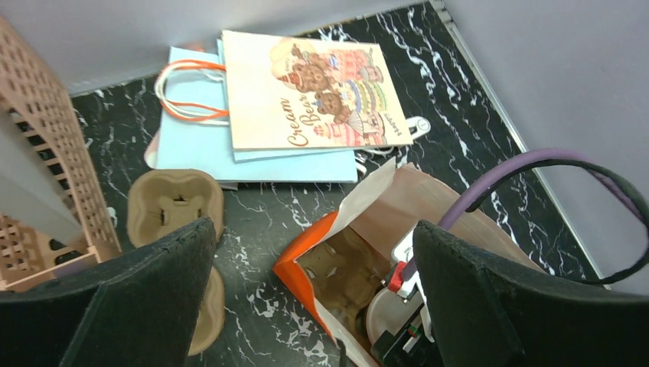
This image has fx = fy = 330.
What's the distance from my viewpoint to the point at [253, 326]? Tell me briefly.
Approximately 43.4 cm.
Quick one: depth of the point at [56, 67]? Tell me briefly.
It's 42.6 cm away.
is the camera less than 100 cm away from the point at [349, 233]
Yes
